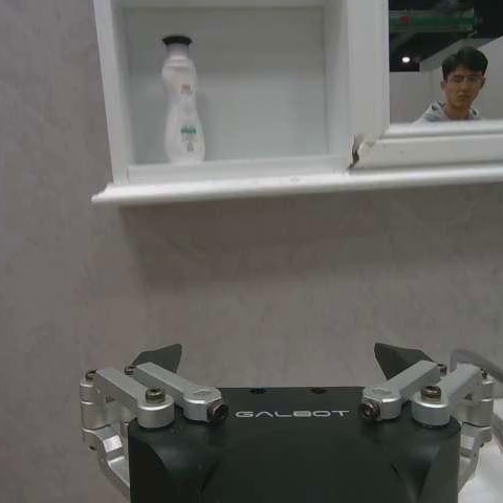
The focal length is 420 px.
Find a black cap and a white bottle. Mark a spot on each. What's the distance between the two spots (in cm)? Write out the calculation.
Black cap: at (175, 39), depth ~ 48.1 cm
White bottle: at (184, 136), depth ~ 48.8 cm
Offset across the image ~ 11.3 cm
Depth offset = 48.8 - 48.1 = 0.7 cm
Distance = sqrt(offset across the image**2 + depth offset**2) = sqrt(11.3**2 + 0.7**2) = 11.3 cm
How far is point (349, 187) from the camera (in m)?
0.480
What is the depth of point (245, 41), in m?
0.553
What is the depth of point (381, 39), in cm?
46.4
